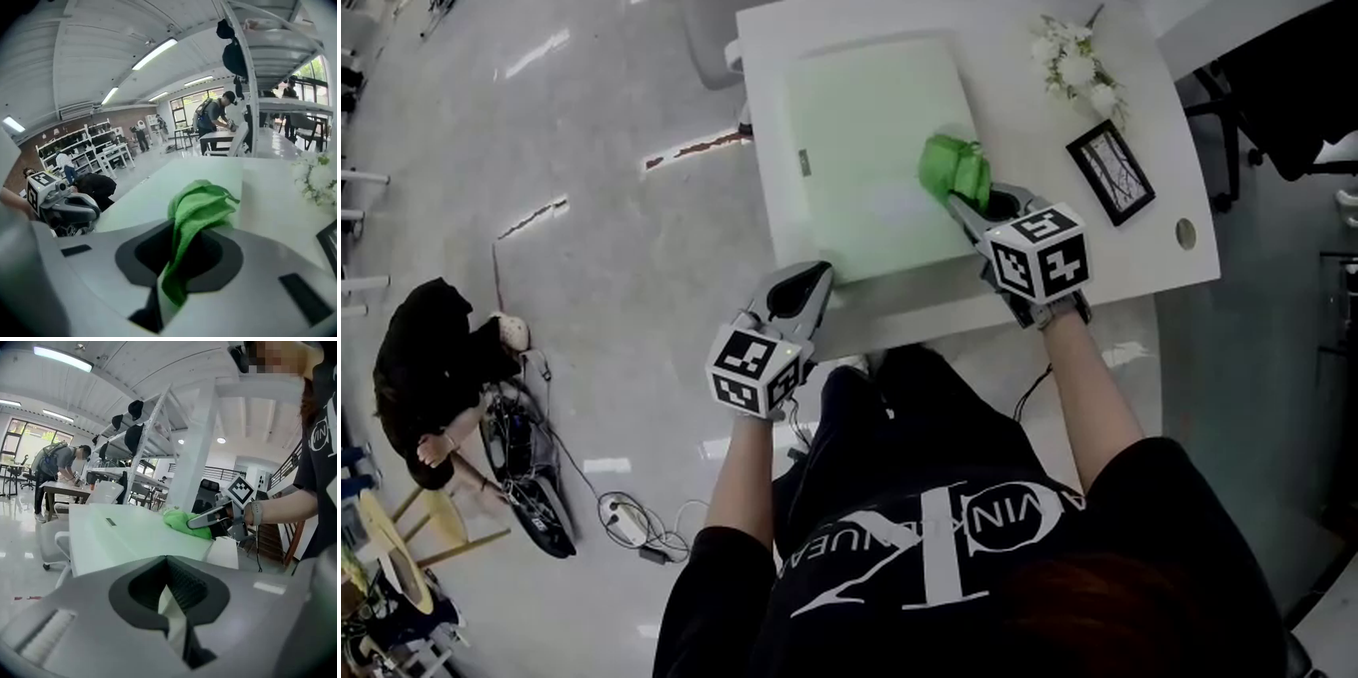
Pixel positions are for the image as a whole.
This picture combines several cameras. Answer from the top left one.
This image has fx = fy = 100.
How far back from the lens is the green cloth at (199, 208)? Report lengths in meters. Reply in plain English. The z-distance from the camera to the green cloth at (199, 208) is 0.1 m.
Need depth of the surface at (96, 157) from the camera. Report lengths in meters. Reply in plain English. The surface at (96, 157) has a depth from the camera of 3.6 m.
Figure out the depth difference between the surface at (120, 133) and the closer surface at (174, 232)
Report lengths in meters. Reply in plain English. Taking the surface at (174, 232) as the reference, the surface at (120, 133) is farther away by 4.2 m.
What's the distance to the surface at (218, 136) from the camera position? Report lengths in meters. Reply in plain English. The range from the camera to the surface at (218, 136) is 1.3 m.
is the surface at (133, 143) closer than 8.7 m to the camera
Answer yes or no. Yes.
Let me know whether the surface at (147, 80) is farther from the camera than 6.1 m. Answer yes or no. No.
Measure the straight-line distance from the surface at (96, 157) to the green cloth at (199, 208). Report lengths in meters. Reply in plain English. Taking depth into account, the surface at (96, 157) and the green cloth at (199, 208) are 4.5 m apart.
